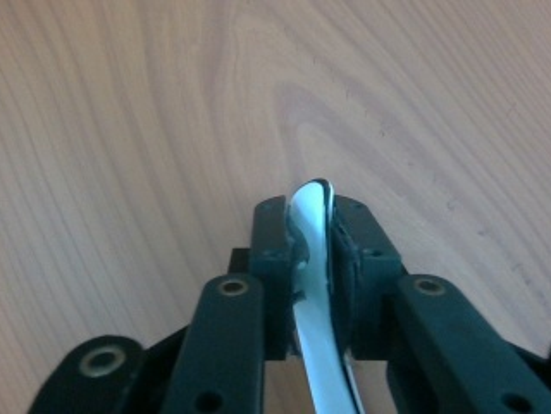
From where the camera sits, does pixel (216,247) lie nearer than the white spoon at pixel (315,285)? No.
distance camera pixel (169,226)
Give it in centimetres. Looks like 11.7 centimetres.
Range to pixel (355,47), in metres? Close to 0.123 metres.
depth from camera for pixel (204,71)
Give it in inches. The depth is 4.9 inches.
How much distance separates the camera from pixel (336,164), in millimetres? I'd estimate 116 millimetres.
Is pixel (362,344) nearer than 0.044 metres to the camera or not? No.
